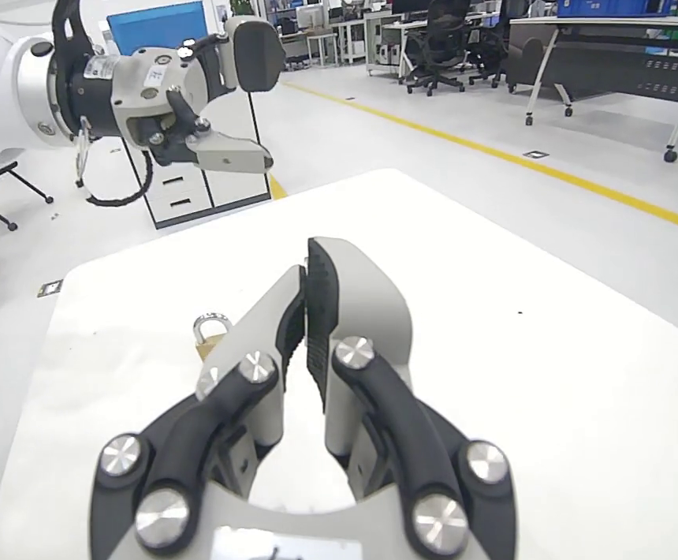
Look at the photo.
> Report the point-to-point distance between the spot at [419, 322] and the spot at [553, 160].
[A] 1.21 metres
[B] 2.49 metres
B
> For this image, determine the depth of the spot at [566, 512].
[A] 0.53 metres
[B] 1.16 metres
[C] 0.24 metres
C
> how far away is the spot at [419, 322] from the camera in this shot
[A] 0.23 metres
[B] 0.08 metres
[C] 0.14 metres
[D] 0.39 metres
D
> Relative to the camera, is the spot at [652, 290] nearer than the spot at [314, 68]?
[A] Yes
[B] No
A
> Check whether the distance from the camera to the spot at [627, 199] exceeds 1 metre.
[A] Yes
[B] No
A
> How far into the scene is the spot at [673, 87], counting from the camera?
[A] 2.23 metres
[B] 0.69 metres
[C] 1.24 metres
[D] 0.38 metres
A
